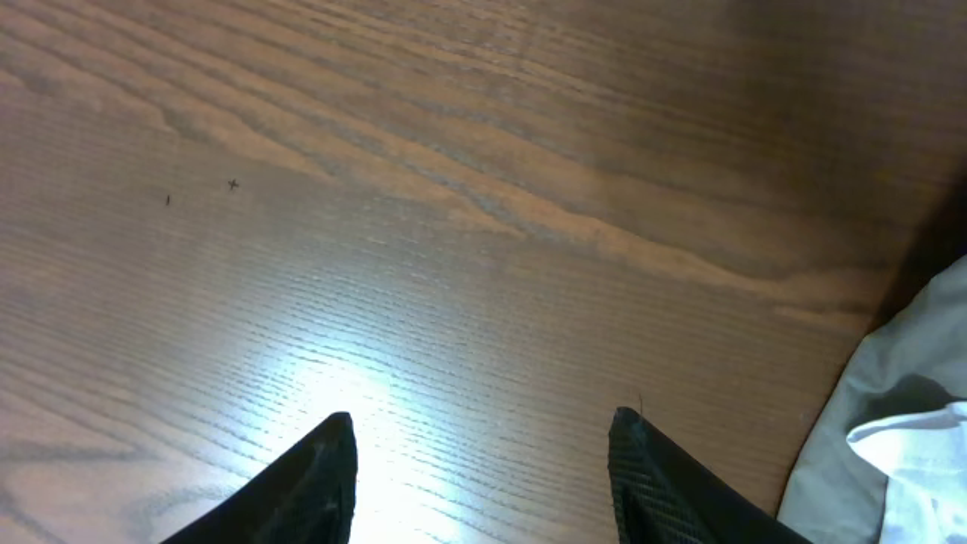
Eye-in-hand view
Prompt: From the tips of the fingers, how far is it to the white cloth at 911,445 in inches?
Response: 10.3

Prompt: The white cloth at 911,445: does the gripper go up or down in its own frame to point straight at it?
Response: down

